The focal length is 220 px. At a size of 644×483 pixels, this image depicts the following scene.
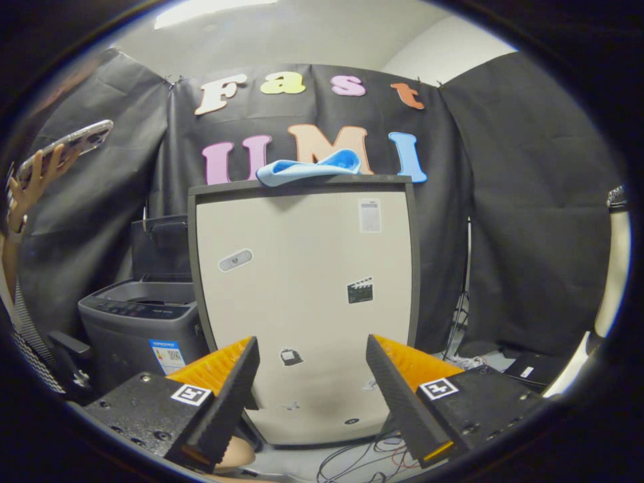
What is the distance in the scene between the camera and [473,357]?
0.953 m

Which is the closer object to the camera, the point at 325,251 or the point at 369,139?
the point at 325,251

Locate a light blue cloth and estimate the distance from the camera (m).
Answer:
(309,168), 0.304 m

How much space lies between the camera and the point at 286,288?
326 mm

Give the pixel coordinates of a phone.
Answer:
(68, 144)

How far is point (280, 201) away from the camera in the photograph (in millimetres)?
322

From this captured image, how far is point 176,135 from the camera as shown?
756 millimetres

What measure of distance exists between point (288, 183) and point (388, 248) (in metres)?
0.202

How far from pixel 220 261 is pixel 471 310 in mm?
1364

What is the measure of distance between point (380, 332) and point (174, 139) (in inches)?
45.63

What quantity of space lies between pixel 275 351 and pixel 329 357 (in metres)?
0.096

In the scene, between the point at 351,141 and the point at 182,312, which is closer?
the point at 182,312

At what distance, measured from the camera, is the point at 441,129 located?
0.936m

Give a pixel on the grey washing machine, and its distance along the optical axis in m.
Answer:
[138,332], 0.293 m

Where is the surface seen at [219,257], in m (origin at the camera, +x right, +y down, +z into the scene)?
(-0.155, 0.026, 0.306)

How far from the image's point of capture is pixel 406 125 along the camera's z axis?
90.5cm

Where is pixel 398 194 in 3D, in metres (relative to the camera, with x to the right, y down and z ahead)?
(0.133, -0.093, 0.357)

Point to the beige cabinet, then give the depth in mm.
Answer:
(302, 302), 331 mm

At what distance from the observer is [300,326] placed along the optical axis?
1.080 ft

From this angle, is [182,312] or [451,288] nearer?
[182,312]

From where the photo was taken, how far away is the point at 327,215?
13.22 inches
